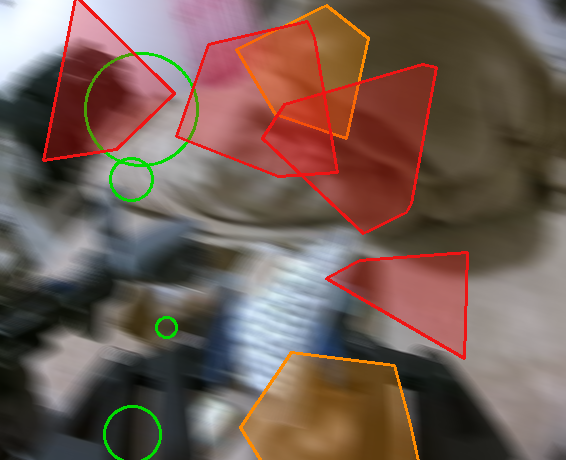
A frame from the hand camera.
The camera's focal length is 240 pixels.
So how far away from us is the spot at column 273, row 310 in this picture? ~9.8 cm
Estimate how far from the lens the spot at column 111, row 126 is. ~133.3 cm
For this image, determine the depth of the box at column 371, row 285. ~22.6 cm
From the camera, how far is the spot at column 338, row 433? ~14.4 cm
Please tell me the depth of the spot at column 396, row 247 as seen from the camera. ~29.1 cm
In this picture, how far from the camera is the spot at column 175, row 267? ~13.3 cm
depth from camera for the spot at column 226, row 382 ~19.8 cm
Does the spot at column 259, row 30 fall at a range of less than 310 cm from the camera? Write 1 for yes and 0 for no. 1
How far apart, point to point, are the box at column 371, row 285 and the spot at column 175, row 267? ~18.4 cm
